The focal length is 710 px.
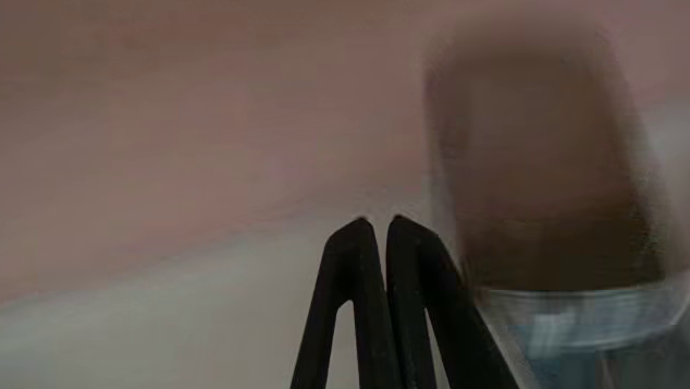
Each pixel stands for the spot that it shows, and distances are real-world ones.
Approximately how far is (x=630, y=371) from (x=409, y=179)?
0.12 metres

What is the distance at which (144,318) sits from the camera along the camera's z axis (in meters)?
0.24

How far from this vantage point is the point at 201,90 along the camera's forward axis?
20.3 centimetres

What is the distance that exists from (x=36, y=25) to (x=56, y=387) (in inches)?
5.29

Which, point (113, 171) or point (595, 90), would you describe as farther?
point (113, 171)

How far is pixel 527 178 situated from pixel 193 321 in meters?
0.15

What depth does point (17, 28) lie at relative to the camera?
179 millimetres

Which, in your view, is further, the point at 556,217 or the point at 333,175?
the point at 333,175

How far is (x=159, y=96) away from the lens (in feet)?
0.66

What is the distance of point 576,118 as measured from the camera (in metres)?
0.15

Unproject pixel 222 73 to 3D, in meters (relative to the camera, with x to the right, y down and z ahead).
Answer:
(-0.035, -0.033, 0.202)

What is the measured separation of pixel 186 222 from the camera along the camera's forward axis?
8.97 inches

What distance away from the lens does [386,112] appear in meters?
0.23

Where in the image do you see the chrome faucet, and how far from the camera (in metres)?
[577,308], 0.116 metres

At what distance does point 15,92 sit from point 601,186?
0.15 meters

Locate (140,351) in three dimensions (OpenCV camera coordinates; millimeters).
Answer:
(-74, 57, 248)

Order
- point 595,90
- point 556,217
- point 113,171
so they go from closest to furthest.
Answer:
point 556,217 < point 595,90 < point 113,171

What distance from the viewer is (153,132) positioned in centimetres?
20.7
